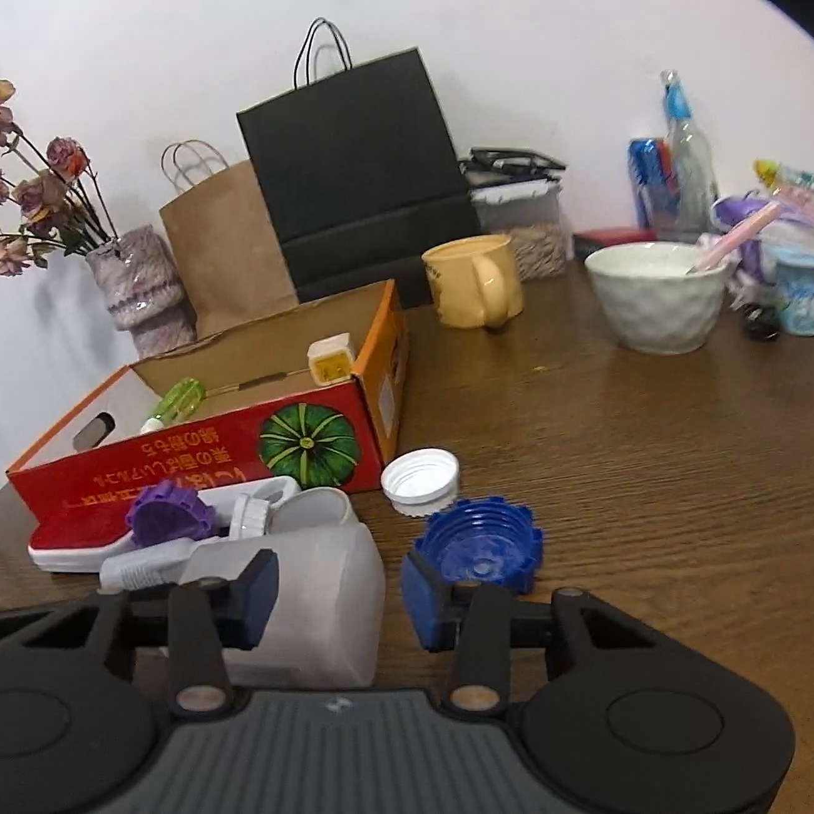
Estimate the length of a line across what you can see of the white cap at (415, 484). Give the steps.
Real size: about 4.0 cm
Edges: (385, 494), (459, 470)
Size in the image = sqrt((459 - 385)^2 + (494 - 470)^2) = 78 px
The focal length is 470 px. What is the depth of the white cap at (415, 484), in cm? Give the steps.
Depth = focal length * real size / size in the image = 470 * 4.0 / 78 = 24.1 cm
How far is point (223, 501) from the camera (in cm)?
27.0
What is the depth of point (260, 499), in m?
0.246
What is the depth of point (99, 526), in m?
0.290
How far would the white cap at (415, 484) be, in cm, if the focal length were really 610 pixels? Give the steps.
Depth = focal length * real size / size in the image = 610 * 4.0 / 78 = 31.3 cm
